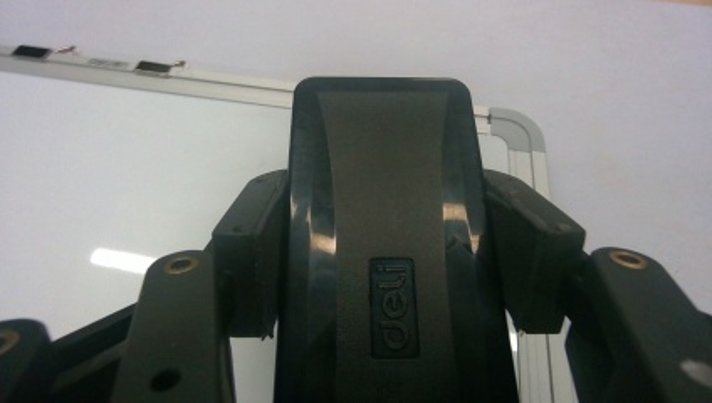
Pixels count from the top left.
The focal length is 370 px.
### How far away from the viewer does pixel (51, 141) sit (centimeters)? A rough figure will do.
18

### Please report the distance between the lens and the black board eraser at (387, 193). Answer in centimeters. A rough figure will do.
9

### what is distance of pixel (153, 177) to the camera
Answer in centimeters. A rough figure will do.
17

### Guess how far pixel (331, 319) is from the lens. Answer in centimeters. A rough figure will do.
7

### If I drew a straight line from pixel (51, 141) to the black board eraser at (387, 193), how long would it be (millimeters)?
183

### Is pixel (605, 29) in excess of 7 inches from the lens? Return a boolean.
True

